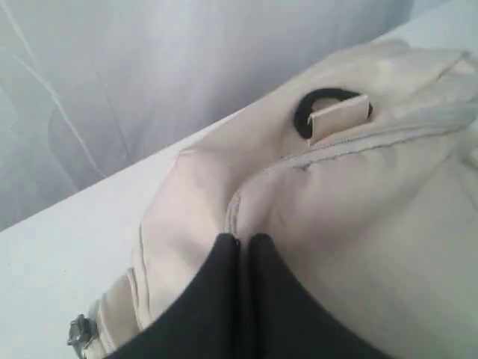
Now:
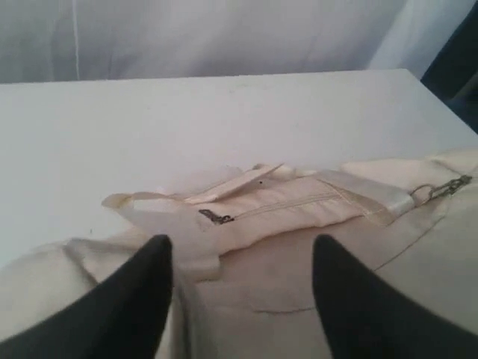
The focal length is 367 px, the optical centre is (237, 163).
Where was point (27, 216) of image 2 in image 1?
out of view
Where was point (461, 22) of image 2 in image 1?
out of view
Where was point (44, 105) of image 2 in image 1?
[65, 227]
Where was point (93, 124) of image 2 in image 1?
[124, 231]
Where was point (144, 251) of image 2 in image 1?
on the gripper
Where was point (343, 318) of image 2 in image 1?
on the gripper
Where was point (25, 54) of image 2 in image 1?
[32, 172]
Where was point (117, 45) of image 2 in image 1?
[122, 120]
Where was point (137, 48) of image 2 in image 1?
[145, 114]
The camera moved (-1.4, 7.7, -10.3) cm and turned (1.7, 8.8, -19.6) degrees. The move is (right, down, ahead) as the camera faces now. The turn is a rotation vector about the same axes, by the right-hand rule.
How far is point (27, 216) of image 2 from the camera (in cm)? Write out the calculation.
Match in image 1: out of view, so can't triangulate
Estimated depth ≈ 35.7 cm
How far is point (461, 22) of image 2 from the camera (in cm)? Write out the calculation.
Match in image 1: out of view, so can't triangulate
Estimated depth ≈ 87.3 cm
